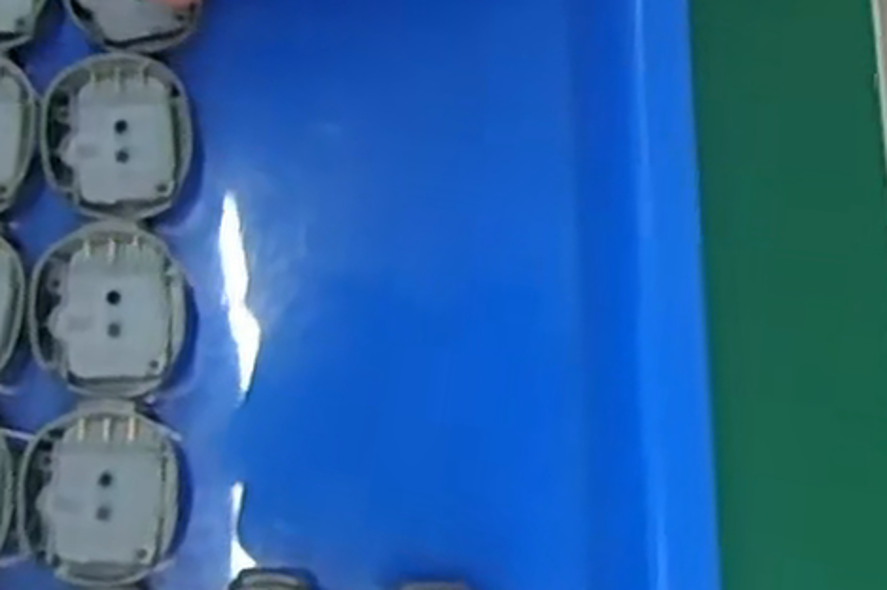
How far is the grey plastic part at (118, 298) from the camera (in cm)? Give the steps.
Endpoints: (112, 220), (112, 396)
True size ≈ 3.0 cm
Size in pixels = 396 - 220 = 176 px
Focal length ≈ 1380 px
Distance from the camera = focal length · true size / size in pixels = 1380 · 3.0 / 176 = 23.5 cm
